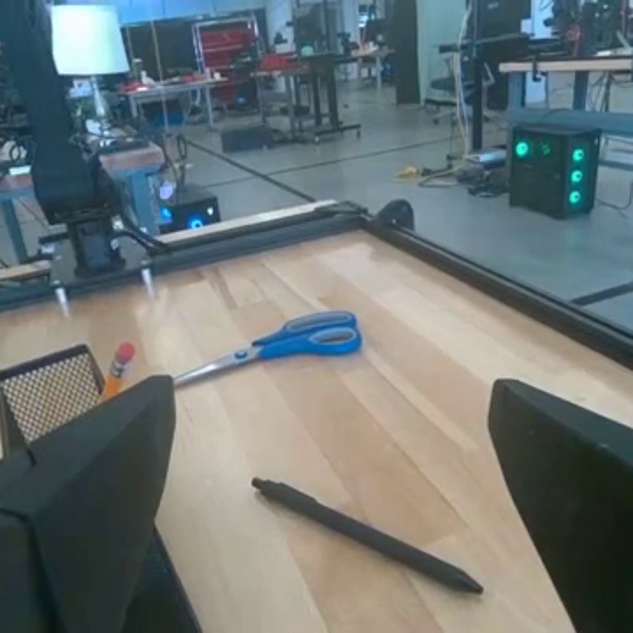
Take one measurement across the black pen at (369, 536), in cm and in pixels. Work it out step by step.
Physical span ≈ 14.7 cm
Edge pixels: (252, 480), (482, 591)
Span in the image = sqrt((482 - 252)^2 + (591 - 480)^2) = 255 px
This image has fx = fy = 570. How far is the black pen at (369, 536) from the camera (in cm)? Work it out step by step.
Distance from the camera = focal length * physical span / span in the image = 570 * 14.7 / 255 = 32.9 cm
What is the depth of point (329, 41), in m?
4.374
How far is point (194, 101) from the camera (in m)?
4.337
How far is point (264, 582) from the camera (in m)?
0.297
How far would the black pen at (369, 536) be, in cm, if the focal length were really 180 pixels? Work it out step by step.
Distance from the camera = focal length * physical span / span in the image = 180 * 14.7 / 255 = 10.4 cm
